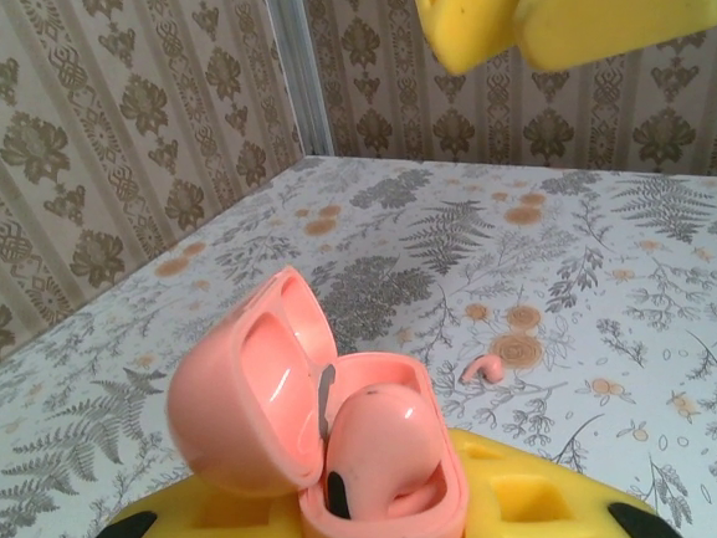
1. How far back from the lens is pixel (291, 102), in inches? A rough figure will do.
33 in or so.
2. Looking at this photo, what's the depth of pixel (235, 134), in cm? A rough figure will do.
Depth: 74 cm.
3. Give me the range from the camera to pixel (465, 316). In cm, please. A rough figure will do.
Around 41 cm.
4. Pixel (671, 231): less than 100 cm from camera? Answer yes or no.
Yes
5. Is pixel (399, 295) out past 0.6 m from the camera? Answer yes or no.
No
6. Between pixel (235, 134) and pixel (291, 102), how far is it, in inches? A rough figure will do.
Somewhere around 6 in.
